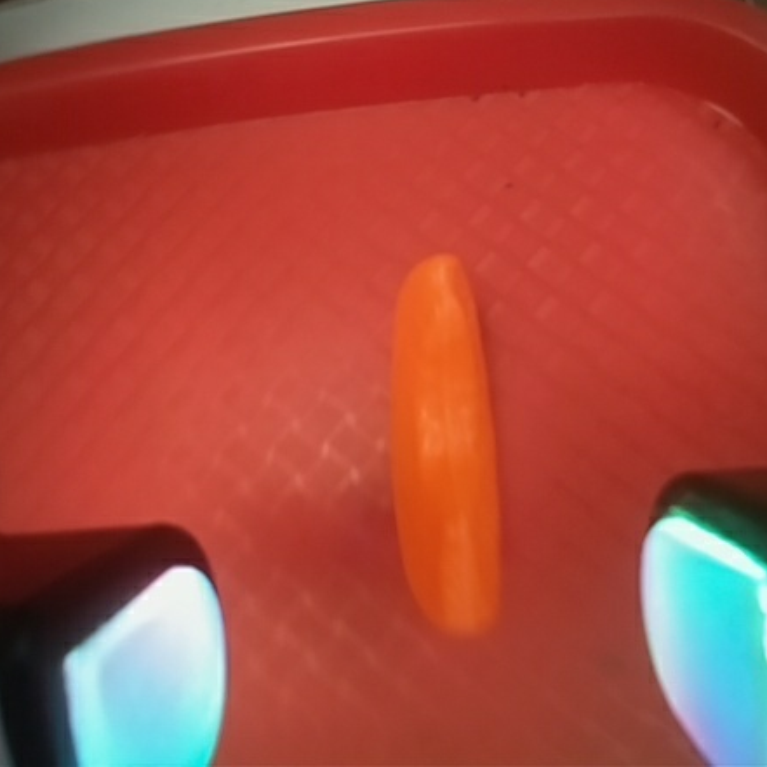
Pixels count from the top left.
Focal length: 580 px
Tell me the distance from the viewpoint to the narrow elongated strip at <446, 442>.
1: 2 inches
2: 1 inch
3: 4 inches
3: 4 inches

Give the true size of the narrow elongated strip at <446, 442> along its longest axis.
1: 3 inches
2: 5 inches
1: 3 inches

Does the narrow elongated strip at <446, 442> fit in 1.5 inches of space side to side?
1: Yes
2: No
1: Yes

